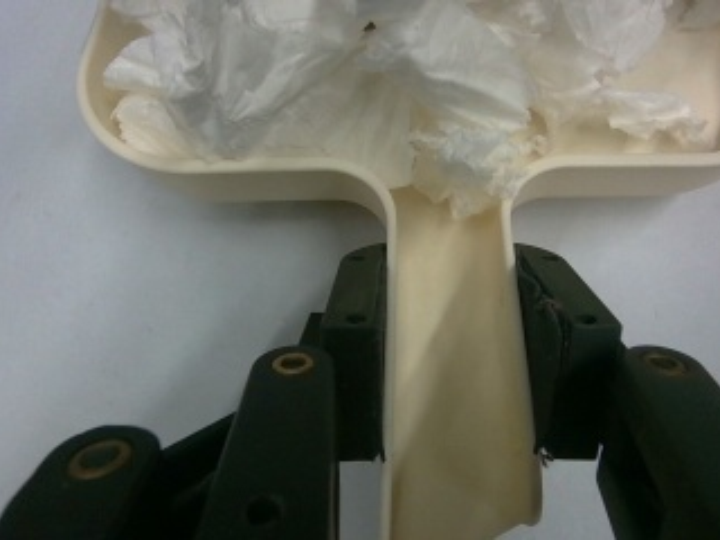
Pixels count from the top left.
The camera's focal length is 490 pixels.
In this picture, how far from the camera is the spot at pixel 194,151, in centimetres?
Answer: 10.7 cm
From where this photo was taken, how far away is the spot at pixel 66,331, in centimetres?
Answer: 14.1 cm
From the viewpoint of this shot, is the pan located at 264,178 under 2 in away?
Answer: no
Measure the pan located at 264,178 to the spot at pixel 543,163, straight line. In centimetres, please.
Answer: 5.6 cm
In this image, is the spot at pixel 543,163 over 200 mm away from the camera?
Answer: no
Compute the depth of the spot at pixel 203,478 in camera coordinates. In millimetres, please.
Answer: 65 mm
